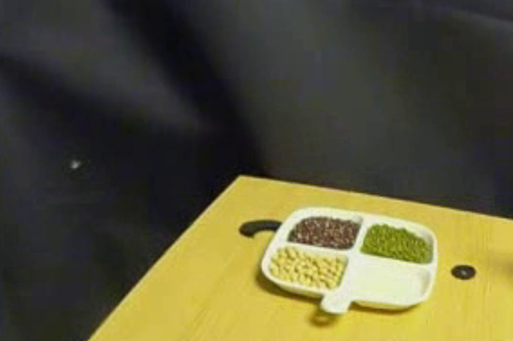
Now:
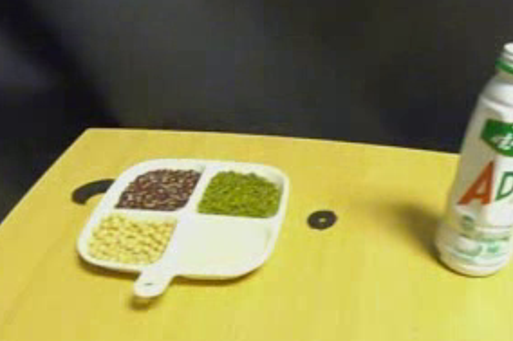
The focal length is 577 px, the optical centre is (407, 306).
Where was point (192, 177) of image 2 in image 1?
[352, 226]
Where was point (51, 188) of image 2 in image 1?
[217, 222]
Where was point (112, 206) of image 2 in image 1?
[285, 240]
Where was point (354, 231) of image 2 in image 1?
[491, 283]
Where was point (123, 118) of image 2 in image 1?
[274, 171]
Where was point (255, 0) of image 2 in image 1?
[405, 79]
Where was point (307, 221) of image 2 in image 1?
[452, 271]
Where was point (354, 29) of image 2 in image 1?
[486, 113]
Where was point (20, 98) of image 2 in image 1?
[183, 137]
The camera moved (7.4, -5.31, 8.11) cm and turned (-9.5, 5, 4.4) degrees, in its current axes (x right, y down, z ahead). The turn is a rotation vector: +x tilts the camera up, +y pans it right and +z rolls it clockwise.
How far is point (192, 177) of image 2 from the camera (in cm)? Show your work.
Same point in image 1: (352, 226)
Lens distortion: too large to triangulate
Depth by eye ~ 48.0 cm
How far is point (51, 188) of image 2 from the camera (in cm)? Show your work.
Same point in image 1: (217, 222)
Lens distortion: too large to triangulate
Depth by eye ~ 46.5 cm
